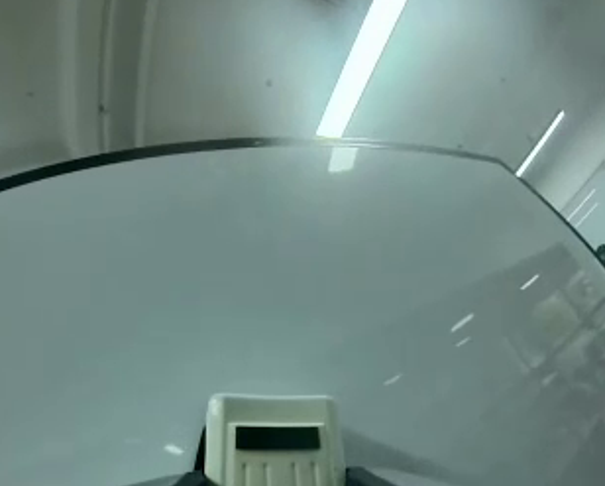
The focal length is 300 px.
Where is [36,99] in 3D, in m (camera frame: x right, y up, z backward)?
(-1.465, 0.953, -1.339)

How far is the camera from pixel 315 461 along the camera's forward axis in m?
0.080

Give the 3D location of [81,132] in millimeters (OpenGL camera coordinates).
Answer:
(-1270, 741, -1531)

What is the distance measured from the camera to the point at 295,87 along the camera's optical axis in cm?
242.8

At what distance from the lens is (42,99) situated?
1363 mm

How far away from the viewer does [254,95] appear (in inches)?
90.54

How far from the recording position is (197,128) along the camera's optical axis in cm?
217.5

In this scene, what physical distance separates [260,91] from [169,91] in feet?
2.306

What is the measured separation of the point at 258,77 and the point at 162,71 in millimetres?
723

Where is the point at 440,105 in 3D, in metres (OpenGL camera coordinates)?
(1.485, 1.536, -3.165)

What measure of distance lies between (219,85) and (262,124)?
0.510 m

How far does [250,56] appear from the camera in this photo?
6.809 ft

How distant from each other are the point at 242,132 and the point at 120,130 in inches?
38.41

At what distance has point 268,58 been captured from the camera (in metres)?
2.154

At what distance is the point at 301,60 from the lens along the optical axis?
2285 mm

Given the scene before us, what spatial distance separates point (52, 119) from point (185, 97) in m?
0.873

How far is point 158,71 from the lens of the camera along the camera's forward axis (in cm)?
173.4
